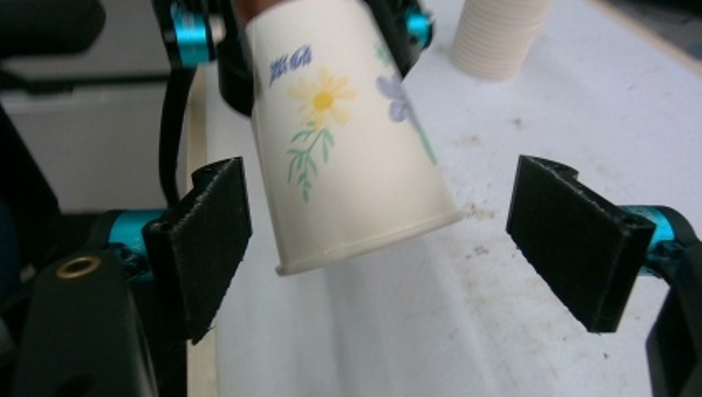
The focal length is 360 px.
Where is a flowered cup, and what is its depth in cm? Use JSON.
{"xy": [356, 192], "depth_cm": 9.9}
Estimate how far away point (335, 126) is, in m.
0.105
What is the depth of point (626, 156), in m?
0.293
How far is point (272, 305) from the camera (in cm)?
19.7
